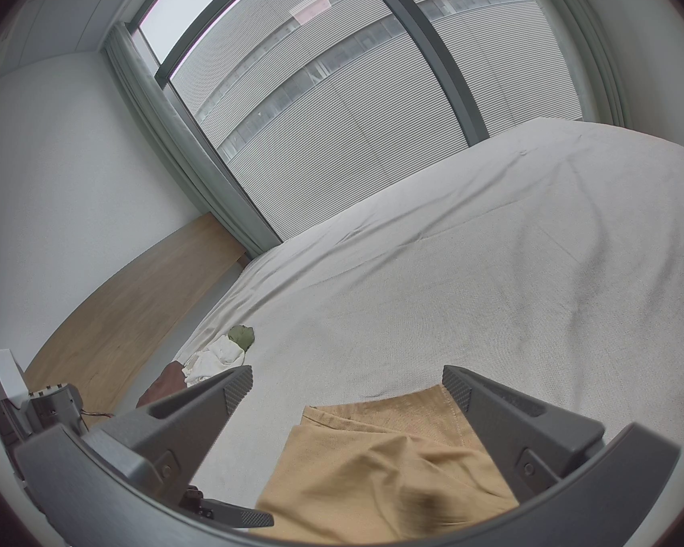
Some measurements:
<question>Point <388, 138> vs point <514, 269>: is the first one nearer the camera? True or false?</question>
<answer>False</answer>
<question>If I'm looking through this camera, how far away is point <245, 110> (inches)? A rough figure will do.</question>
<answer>39</answer>
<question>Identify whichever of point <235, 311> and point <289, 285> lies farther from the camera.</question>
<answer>point <235, 311></answer>
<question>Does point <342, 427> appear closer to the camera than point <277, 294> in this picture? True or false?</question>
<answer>True</answer>
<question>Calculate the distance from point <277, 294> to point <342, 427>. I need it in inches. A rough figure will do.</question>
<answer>20</answer>
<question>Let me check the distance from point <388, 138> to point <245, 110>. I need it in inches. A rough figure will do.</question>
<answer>35</answer>
